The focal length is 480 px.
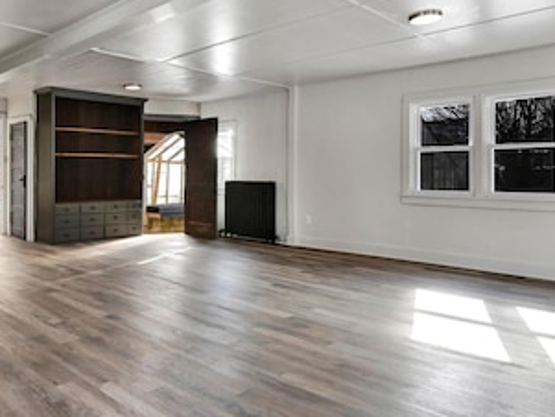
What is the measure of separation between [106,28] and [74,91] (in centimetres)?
421

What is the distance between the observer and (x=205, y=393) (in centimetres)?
256

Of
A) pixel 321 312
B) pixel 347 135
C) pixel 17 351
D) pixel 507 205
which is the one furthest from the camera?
pixel 347 135

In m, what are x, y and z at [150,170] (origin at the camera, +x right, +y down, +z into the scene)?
(-3.78, -1.12, 13.35)

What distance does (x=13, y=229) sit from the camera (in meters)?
8.07

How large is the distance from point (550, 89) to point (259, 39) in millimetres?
3239

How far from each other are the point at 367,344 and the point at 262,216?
16.0ft

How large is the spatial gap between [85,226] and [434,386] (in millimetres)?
6388

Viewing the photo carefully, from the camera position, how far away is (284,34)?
4.72m

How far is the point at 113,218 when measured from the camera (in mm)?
8130

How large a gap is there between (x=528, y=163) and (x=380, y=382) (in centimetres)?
413

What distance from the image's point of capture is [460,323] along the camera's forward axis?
13.5ft

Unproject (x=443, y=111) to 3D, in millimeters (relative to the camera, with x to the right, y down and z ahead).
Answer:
(2052, -1284, 6624)

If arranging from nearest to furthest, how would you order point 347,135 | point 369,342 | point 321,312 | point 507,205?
point 369,342, point 321,312, point 507,205, point 347,135

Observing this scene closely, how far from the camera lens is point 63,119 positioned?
301 inches

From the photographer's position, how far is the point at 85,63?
5408 mm

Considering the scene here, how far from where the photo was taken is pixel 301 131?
7.78m

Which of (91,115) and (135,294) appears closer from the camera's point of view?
(135,294)

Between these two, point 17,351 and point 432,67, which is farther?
point 432,67

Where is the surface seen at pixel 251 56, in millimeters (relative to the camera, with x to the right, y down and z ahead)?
(-347, -1810, 5561)

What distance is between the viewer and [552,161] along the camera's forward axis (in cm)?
586

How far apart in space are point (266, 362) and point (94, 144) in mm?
6356

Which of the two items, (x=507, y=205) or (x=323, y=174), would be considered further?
(x=323, y=174)
